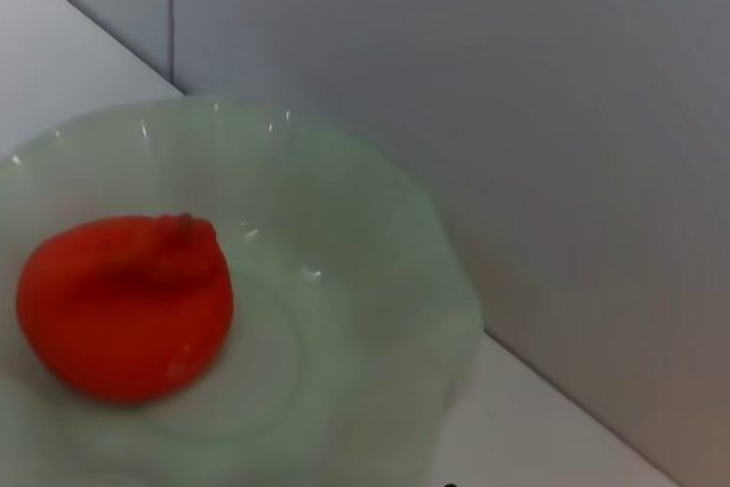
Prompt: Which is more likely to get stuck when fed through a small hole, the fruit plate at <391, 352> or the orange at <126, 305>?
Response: The fruit plate

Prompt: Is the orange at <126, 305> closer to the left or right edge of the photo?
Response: Left

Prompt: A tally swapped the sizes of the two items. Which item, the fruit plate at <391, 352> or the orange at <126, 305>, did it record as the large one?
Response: The orange

